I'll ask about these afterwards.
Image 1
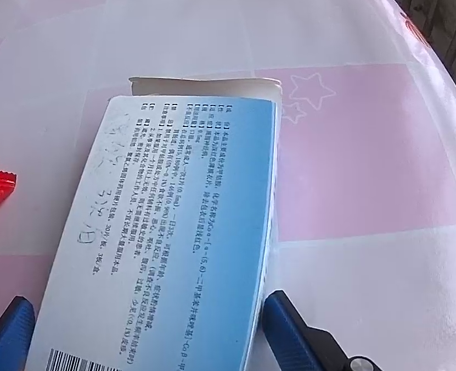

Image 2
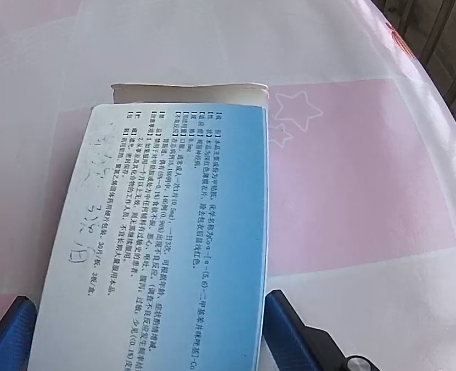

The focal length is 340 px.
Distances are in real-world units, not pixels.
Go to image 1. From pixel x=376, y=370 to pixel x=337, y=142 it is 0.100m.
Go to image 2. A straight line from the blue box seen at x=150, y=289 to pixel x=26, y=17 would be 0.246m long.
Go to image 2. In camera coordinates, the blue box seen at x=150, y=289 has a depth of 0.092m.
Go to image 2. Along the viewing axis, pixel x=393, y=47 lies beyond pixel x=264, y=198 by 0.082m.
